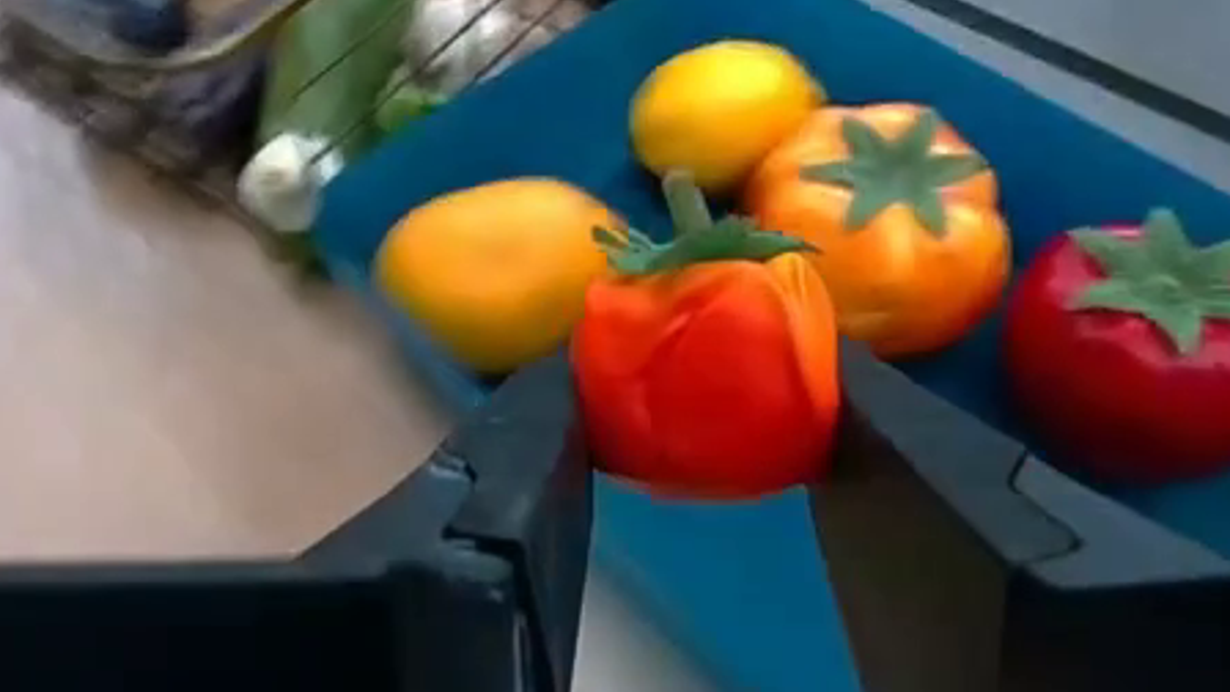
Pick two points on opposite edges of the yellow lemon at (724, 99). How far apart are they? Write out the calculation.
Real size ≈ 6.3 cm
Edges: (649, 168), (784, 47)
Size in pixels = √((784 - 649)² + (168 - 47)²) = 181 px
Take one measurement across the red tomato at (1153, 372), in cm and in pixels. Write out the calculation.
Real size ≈ 6.7 cm
Edges: (1119, 227), (1178, 475)
Size in pixels = √((1178 - 1119)² + (475 - 227)²) = 255 px
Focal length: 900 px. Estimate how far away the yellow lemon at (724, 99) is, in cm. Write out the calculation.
Distance from the camera = focal length × real size / size in pixels = 900 × 6.3 / 181 = 31.3 cm
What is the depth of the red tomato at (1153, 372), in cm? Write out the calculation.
Distance from the camera = focal length × real size / size in pixels = 900 × 6.7 / 255 = 23.6 cm
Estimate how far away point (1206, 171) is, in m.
1.451
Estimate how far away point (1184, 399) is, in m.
0.219
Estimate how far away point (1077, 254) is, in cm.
24.7
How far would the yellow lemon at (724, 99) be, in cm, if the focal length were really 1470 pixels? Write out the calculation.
Distance from the camera = focal length × real size / size in pixels = 1470 × 6.3 / 181 = 51.2 cm
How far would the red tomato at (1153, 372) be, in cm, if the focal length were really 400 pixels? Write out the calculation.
Distance from the camera = focal length × real size / size in pixels = 400 × 6.7 / 255 = 10.5 cm
